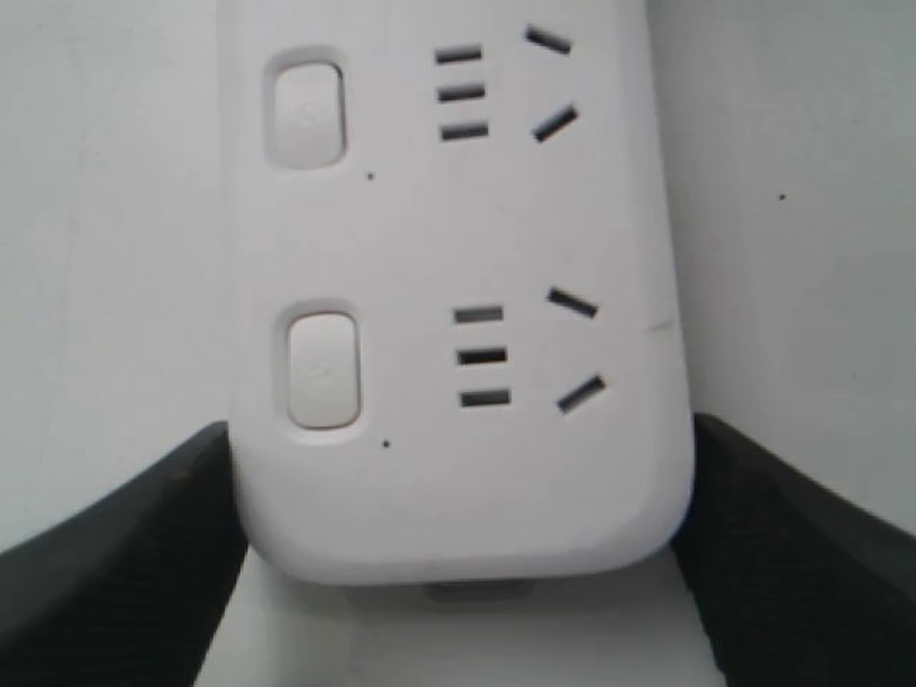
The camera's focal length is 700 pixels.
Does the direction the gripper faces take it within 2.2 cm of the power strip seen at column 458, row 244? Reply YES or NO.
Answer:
NO.
